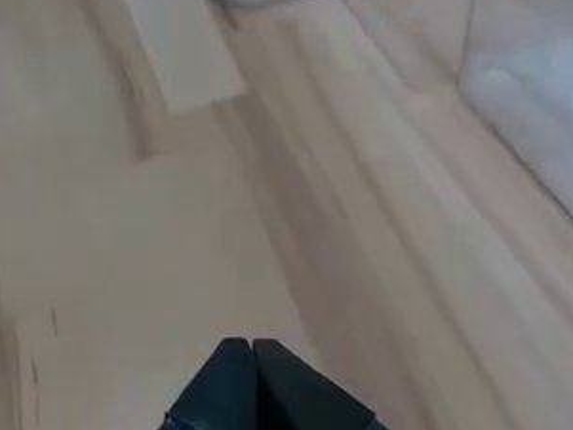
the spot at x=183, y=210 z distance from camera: 26 centimeters
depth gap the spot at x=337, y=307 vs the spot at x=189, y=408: 16 centimeters
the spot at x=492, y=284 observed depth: 24 centimeters
